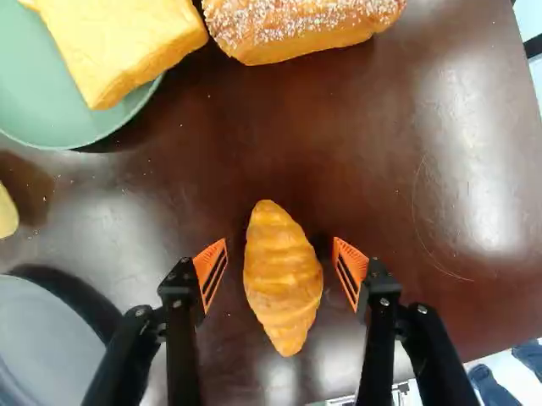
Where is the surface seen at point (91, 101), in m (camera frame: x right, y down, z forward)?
(-0.147, -0.085, 0.153)

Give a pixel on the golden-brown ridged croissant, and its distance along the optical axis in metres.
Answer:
(283,292), 0.155 metres

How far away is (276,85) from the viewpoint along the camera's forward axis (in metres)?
0.17

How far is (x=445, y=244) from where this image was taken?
0.18 m

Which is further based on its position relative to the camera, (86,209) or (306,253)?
(86,209)

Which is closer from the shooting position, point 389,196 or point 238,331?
point 389,196

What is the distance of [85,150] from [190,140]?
11.0cm

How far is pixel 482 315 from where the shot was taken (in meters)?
0.19

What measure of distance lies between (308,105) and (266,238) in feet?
0.39

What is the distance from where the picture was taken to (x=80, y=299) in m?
0.22

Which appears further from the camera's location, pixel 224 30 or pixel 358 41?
pixel 358 41

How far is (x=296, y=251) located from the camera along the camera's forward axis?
6.30 inches

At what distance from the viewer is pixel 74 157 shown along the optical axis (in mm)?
196

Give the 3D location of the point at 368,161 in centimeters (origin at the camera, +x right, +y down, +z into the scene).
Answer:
(7.8, -4.2, 17.5)

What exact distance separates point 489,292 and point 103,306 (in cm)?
40.0

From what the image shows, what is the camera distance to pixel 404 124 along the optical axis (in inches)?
6.61

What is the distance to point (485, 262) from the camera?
18.2cm

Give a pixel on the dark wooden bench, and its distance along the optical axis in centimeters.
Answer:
(339, 152), 17.6 centimeters

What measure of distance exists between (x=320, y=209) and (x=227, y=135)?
4.22 inches
